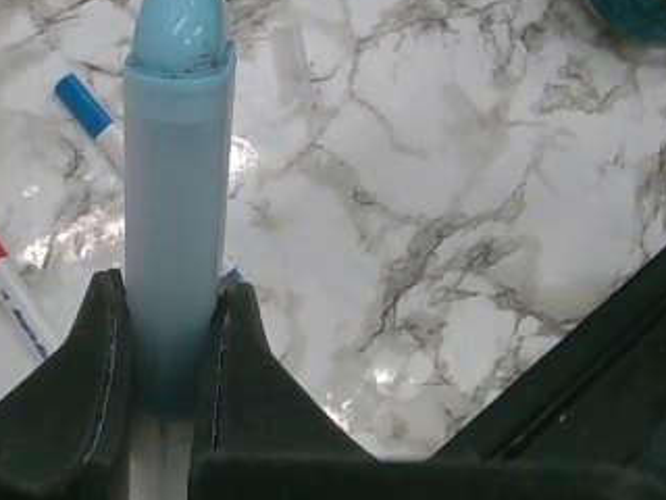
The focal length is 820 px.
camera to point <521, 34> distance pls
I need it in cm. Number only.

53

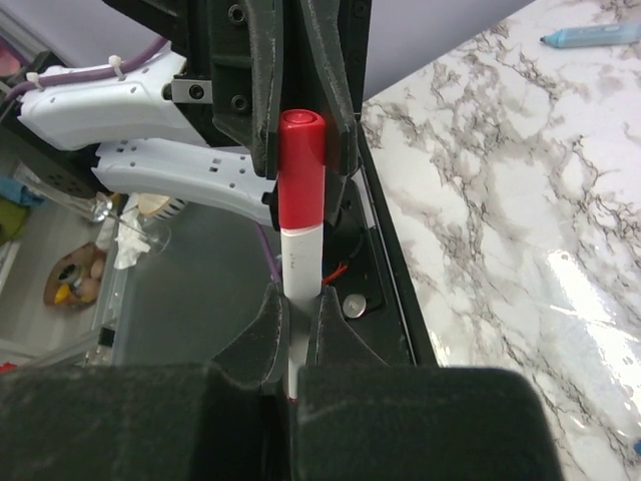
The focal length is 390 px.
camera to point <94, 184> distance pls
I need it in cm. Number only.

43

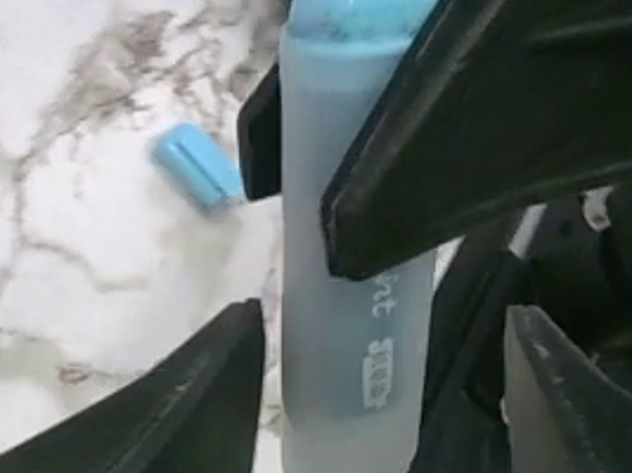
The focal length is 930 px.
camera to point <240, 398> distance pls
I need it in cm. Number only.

13

